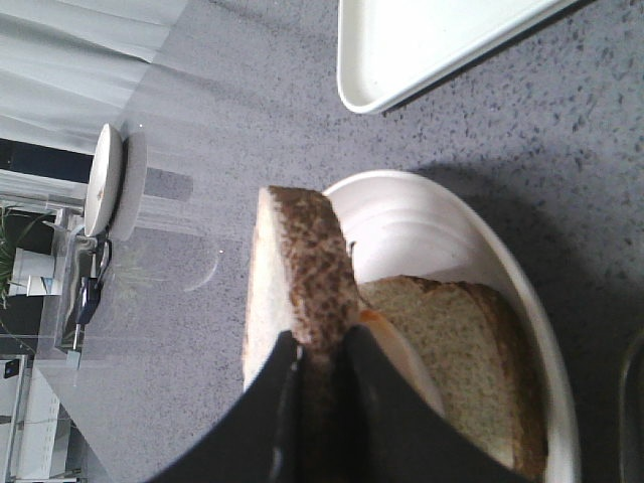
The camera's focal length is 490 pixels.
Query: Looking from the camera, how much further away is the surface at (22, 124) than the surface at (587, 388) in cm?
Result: 95
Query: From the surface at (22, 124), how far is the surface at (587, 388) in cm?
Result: 123
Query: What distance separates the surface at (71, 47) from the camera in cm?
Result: 81
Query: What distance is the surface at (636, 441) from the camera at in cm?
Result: 13
